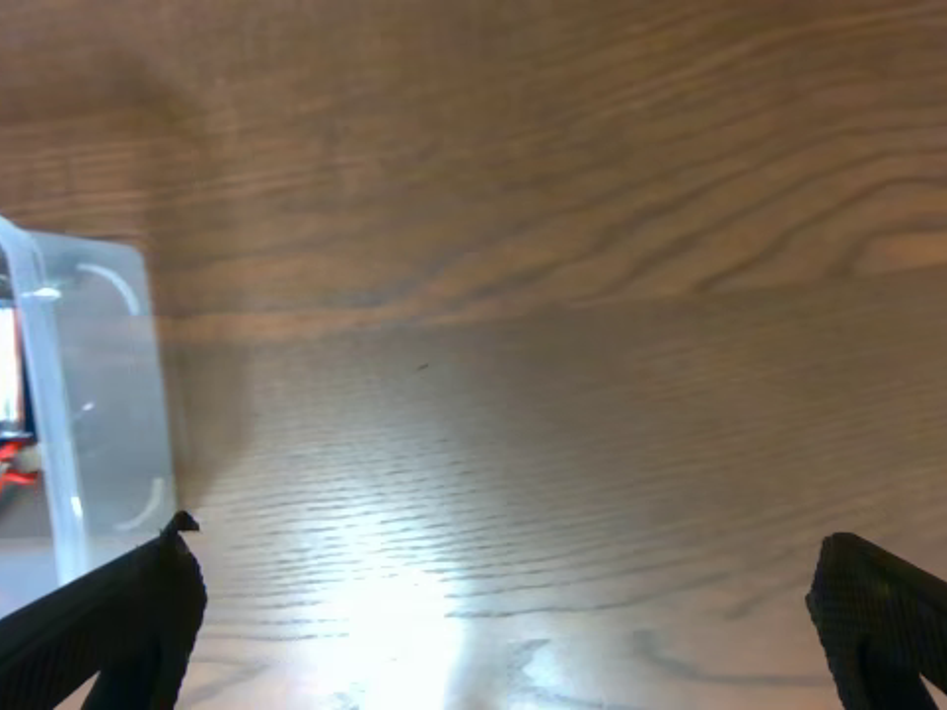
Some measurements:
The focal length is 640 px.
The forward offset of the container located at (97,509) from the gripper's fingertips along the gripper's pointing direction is 5.7 inches.
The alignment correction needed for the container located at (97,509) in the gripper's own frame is 6.8 inches to the left and 4.0 inches down.
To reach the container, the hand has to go left.
